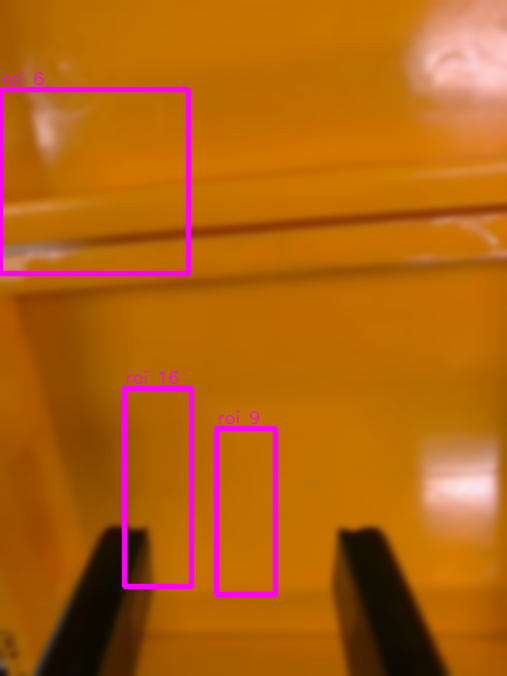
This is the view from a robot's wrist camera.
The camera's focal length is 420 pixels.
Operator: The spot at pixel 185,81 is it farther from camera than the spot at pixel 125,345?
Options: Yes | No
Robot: No
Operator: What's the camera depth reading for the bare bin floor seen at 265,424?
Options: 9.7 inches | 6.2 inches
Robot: 9.7 inches
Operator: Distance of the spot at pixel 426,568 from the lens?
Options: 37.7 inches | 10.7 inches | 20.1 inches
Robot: 10.7 inches
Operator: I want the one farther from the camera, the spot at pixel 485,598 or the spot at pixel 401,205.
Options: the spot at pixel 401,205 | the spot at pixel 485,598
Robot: the spot at pixel 485,598
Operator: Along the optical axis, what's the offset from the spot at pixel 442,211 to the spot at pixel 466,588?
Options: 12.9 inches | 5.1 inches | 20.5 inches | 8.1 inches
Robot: 5.1 inches
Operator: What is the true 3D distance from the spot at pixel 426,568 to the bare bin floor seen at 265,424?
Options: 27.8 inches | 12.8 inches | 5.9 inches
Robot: 5.9 inches
